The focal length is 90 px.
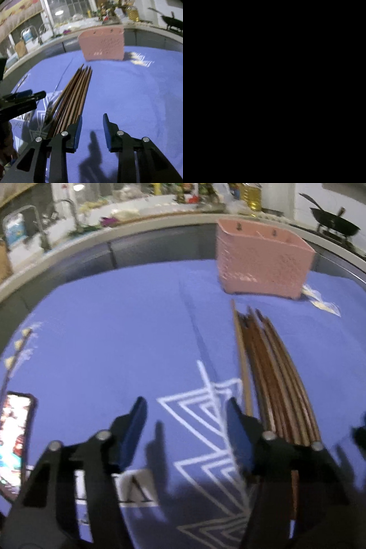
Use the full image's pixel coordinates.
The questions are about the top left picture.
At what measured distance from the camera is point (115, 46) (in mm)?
261

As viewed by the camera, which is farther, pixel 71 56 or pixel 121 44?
pixel 71 56

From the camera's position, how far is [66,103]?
0.655 feet

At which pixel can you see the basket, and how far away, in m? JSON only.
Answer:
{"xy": [102, 43], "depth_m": 0.265}

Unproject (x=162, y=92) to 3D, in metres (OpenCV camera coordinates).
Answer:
(0.173, 0.000, 0.160)

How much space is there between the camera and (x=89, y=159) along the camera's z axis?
111 mm

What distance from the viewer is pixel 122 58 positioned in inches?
11.23

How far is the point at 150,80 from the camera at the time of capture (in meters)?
0.195

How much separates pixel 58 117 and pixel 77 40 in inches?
27.81

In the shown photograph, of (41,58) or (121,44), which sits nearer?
(121,44)

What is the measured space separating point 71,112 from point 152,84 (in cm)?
21.0

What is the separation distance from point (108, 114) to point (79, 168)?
117 millimetres

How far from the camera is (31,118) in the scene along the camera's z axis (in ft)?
0.655

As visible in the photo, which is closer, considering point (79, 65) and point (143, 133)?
point (143, 133)

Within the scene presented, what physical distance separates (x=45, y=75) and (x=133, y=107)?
14.13 inches

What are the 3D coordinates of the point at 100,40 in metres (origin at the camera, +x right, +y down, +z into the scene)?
(0.031, -0.174, 0.257)

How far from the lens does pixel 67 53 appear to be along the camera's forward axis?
1.673ft

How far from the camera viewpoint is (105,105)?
0.177 metres
